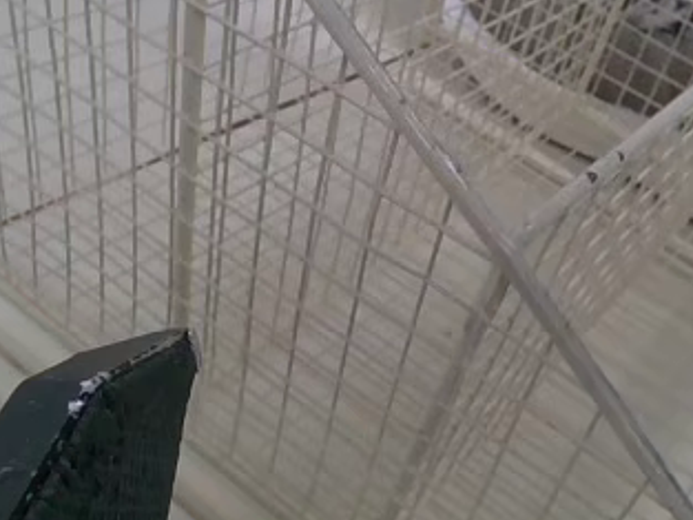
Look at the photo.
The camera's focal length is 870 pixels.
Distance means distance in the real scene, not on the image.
Distance, the spot at [676, 341] to the spot at [616, 32]? Tell me briefly.

Looks like 0.141m.

How far is the spot at [501, 122] from me, looking through this camera? Tell me briefly.

0.406m from the camera.

I want the one farther from the camera, the spot at [63, 417] or the spot at [505, 133]. Tell me briefly.

The spot at [505, 133].

Camera distance of the spot at [98, 503]? Answer in a sentence.

It's about 0.073m away.

